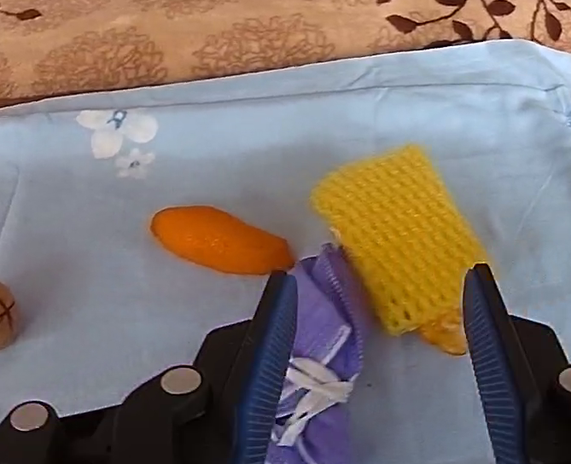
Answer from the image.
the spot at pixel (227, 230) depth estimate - 235 millimeters
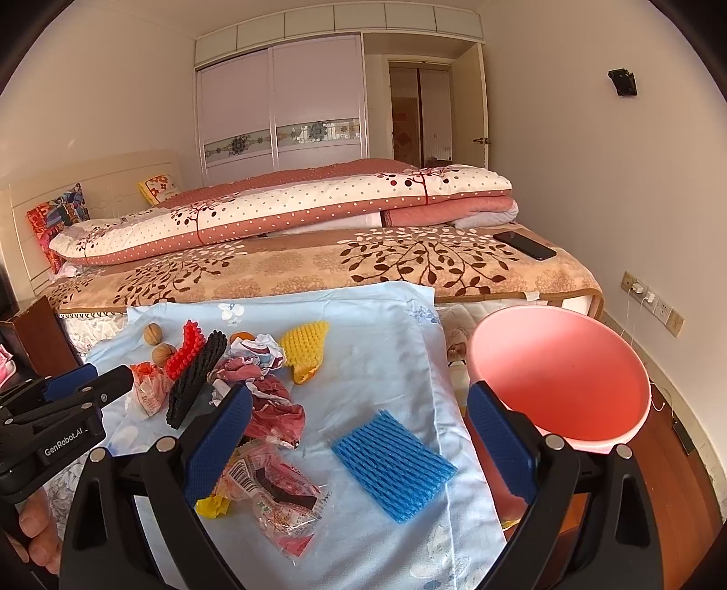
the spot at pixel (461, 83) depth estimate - 2180 millimeters
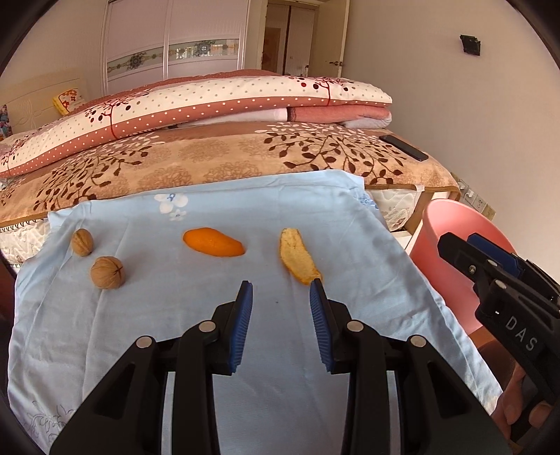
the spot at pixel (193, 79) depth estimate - 1114 millimeters
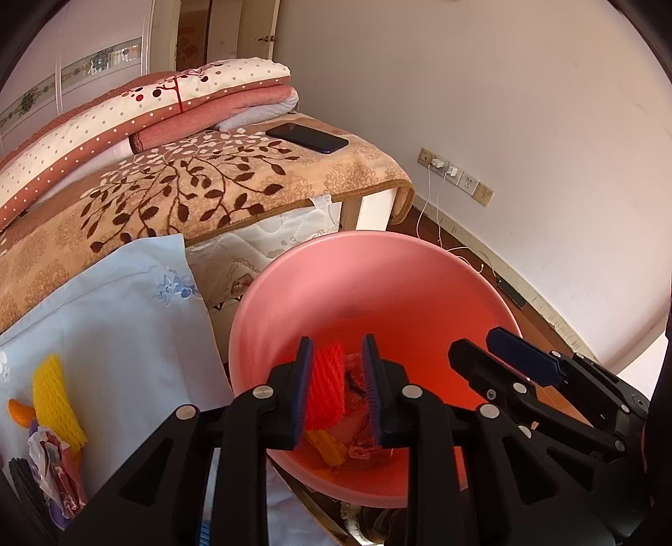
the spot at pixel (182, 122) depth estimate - 374 millimeters
